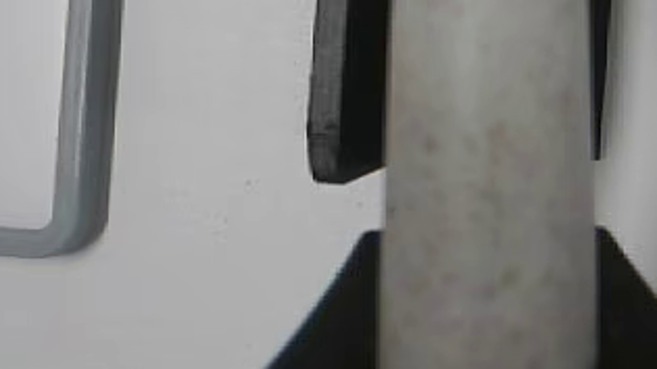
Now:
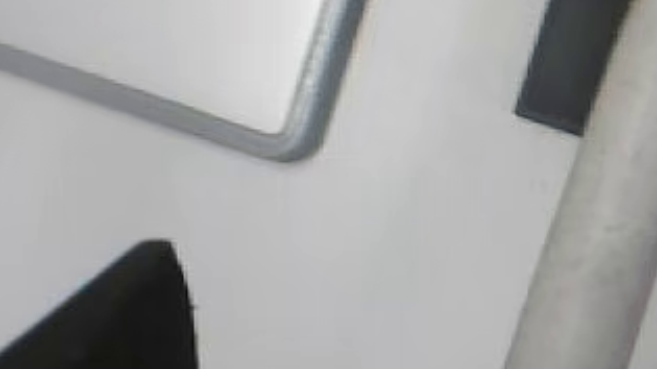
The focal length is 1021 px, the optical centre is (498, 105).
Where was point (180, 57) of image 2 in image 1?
out of view
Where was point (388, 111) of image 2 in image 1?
[171, 170]
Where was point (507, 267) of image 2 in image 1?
hidden
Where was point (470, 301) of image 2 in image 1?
hidden
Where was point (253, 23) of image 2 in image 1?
out of view
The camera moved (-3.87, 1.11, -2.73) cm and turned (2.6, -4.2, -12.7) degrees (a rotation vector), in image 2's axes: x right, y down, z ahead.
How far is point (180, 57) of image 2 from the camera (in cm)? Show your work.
In image 1: out of view, so can't triangulate
Depth by eye ≈ 32.0 cm
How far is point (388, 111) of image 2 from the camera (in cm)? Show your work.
In image 1: (171, 170)
Lens distortion: small
Corrected for the turn = (171, 170) rotated by (-2.6, 4.2, 12.7) degrees = (239, 150)
Shift in x = 239 − 388 = -149 px
Pixels from centre = 239 − 498 = -259 px
Depth = (focal length × move right − pixels from centre × move ahead) ÷ shift = (1021 × (-3.87) − (-259) × (-2.73)) ÷ (-149) = (-3951.27 − 707.07) ÷ (-149) = -4658.34 ÷ (-149) = 31.3 cm
